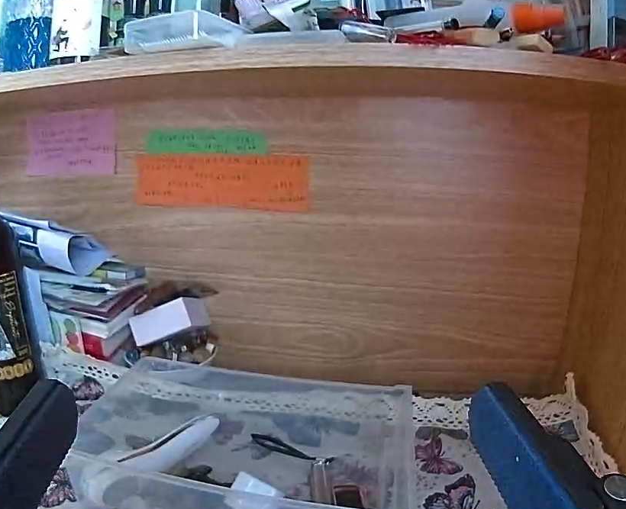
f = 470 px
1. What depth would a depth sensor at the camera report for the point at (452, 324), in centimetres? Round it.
Relative to the camera, the point at (452, 324) sits at a depth of 53 cm.
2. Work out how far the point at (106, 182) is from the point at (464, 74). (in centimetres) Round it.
From the point at (106, 182) to the point at (464, 74) it is 44 cm.
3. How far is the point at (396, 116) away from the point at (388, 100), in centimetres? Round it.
The direct distance between the point at (396, 116) and the point at (388, 100) works out to 2 cm.
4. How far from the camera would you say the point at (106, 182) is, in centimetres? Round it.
The distance from the camera to the point at (106, 182) is 54 cm.
